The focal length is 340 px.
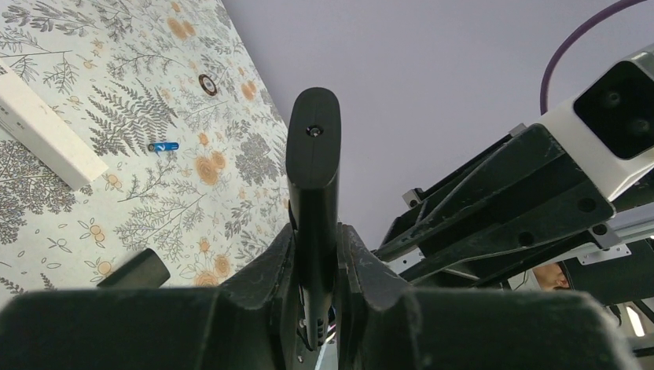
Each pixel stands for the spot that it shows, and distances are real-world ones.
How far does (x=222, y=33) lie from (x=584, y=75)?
0.759 meters

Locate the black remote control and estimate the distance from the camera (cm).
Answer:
(314, 150), 8.6 cm

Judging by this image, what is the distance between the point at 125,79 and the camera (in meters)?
0.421

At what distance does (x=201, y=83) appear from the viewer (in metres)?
0.573

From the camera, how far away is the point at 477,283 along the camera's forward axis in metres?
0.205

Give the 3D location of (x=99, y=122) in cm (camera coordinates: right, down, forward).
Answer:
(-24.7, -6.8, 36.3)

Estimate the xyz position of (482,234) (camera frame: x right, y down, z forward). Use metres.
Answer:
(0.078, 0.025, 0.169)

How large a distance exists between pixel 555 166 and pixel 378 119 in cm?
64.8

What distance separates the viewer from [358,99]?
0.804 m

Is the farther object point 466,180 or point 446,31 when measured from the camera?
point 446,31

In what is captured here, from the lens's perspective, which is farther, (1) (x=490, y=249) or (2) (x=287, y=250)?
(1) (x=490, y=249)

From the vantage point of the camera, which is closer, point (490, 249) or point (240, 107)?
point (490, 249)

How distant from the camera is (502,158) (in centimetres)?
18.2

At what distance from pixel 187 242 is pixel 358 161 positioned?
0.525m

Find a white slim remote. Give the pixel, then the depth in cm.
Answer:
(40, 129), 27.9 cm

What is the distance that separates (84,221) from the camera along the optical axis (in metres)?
0.307

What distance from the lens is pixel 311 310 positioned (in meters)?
0.140

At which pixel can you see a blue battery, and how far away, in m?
(163, 147), 0.426 m

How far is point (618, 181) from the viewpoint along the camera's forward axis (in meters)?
0.178

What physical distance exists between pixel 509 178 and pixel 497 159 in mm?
12
